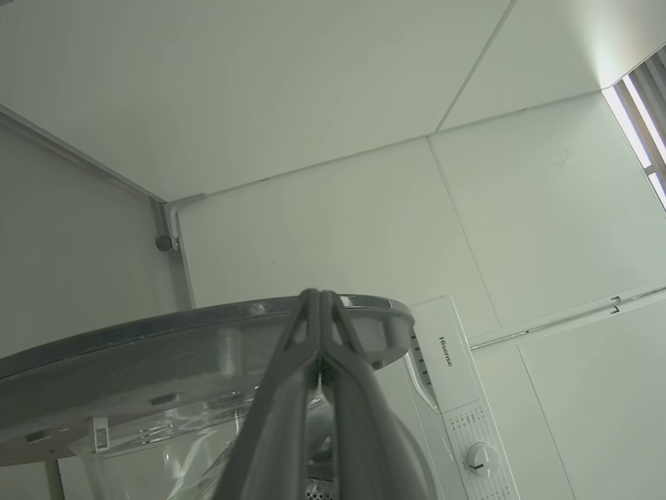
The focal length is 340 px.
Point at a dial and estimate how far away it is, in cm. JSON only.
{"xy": [482, 458], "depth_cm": 54.5}
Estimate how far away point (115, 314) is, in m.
0.942
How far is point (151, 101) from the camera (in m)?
0.732
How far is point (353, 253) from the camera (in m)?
1.178
